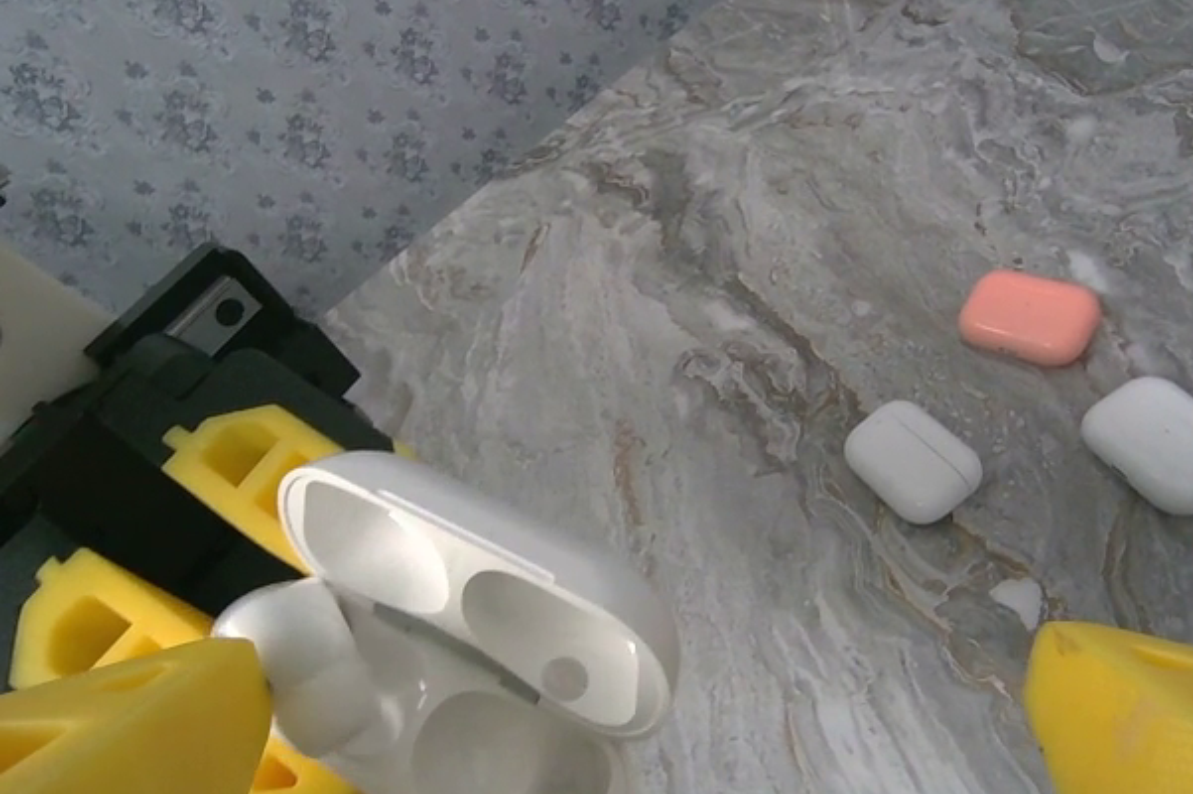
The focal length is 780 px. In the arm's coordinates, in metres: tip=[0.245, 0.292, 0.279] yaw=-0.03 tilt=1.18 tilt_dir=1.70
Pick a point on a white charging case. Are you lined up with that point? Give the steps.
White charging case: at (465, 660)
Spot straight below the gripper: (646, 667)
Offset right in the picture ≈ -0.024 m
Offset up in the picture ≈ 0.004 m
Picture right, in the arm's axes = (cos(yaw), sin(yaw)) = (cos(-0.03), sin(-0.03)) = (1.000, -0.030)
Picture up, in the arm's axes = (-sin(yaw), cos(yaw)) = (0.030, 1.000)
Move = offset right × picture right + offset up × picture up = -0.024 × (1.000, -0.030) + 0.004 × (0.030, 1.000) = (-0.024, 0.005) m
New position = tip + move = (0.245, 0.292) + (-0.024, 0.005) = (0.221, 0.297) m
Length of the move = √((-0.024)² + 0.005²) = 0.025 m
Lined up (within 0.02 m)? 0.025 ≥ 0.02, so no
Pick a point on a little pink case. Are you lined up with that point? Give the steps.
Little pink case: at (1021, 314)
Spot straight below the gripper: (646, 667)
Offset right in the picture ≈ 0.111 m
Offset up in the picture ≈ 0.229 m
Picture right, in the arm's axes = (cos(yaw), sin(yaw)) = (cos(-0.03), sin(-0.03)) = (1.000, -0.030)
Picture up, in the arm's axes = (-sin(yaw), cos(yaw)) = (0.030, 1.000)
Move = offset right × picture right + offset up × picture up = 0.111 × (1.000, -0.030) + 0.229 × (0.030, 1.000) = (0.118, 0.226) m
New position = tip + move = (0.245, 0.292) + (0.118, 0.226) = (0.363, 0.518) m
Length of the move = √(0.118² + 0.226²) = 0.255 m
Lined up (within 0.02 m)? 0.255 ≥ 0.02, so no
